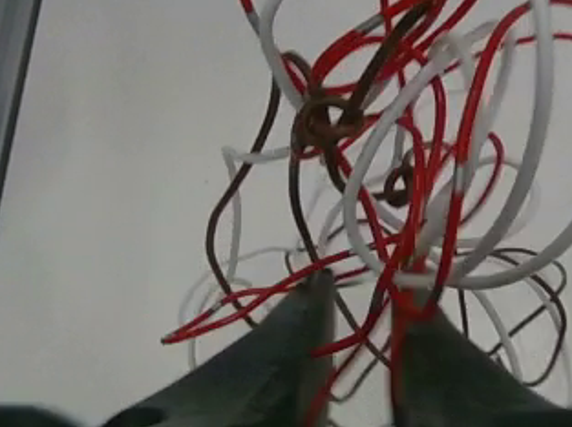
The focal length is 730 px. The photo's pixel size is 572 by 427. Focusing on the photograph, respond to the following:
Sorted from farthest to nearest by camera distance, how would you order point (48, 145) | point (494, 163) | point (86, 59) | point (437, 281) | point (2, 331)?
1. point (86, 59)
2. point (48, 145)
3. point (2, 331)
4. point (494, 163)
5. point (437, 281)

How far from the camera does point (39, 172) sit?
38.9 cm

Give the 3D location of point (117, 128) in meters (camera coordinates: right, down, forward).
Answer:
(-0.087, -0.045, 0.392)

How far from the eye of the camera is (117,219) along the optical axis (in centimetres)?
35.6

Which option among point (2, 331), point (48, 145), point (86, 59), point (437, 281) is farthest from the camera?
point (86, 59)

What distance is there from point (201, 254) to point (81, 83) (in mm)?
150

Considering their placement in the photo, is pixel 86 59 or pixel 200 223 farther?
pixel 86 59

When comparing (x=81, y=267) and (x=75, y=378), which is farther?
(x=81, y=267)

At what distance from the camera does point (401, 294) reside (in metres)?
0.123

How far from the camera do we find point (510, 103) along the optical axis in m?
0.331

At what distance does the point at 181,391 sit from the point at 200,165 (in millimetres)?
280

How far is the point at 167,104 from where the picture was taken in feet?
1.288

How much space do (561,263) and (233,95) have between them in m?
0.191

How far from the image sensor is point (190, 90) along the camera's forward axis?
0.393m

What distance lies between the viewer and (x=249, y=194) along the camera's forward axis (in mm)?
342

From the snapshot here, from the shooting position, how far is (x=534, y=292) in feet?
0.903

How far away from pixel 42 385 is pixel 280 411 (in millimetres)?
258

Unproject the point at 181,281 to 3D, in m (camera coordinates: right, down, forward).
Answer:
(-0.044, 0.030, 0.325)

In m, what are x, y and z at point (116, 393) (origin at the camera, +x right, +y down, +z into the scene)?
(-0.067, 0.072, 0.304)

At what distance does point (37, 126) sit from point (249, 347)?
340 millimetres

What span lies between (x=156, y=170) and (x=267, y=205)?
0.066 metres

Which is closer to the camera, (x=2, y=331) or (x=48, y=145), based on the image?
(x=2, y=331)

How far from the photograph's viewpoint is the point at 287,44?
1.293 feet
